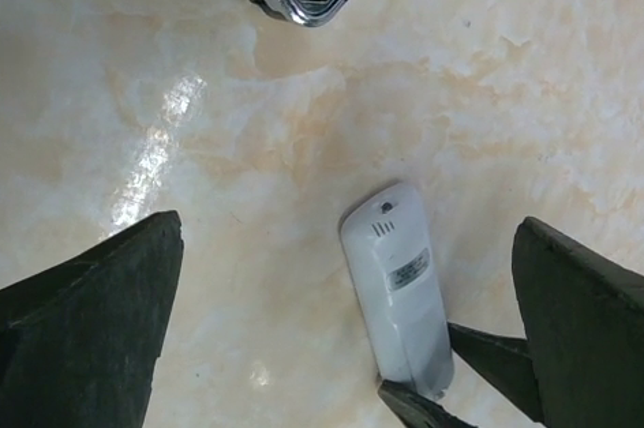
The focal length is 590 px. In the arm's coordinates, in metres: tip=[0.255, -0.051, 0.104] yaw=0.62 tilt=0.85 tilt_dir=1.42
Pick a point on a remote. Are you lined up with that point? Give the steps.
Remote: pixel (394, 292)
Where the gripper would land if it went straight down: (185, 148)
Error right in the image: about 0.092 m
Error up in the image: about -0.086 m
Image right, in the arm's axes = (cos(yaw), sin(yaw)) = (cos(0.62), sin(0.62)) = (0.814, 0.581)
Image up, in the arm's axes = (-sin(yaw), cos(yaw)) = (-0.581, 0.814)
Move = error right * image right + error up * image up = 0.092 * (0.814, 0.581) + (-0.086) * (-0.581, 0.814) = (0.125, -0.017) m
Goal = tip + move = (0.255, -0.051) + (0.125, -0.017) = (0.380, -0.068) m
Length of the move = sqrt(0.125^2 + (-0.017)^2) = 0.126 m
Lined up (within 0.02 m)? 0.126 >= 0.02, so no
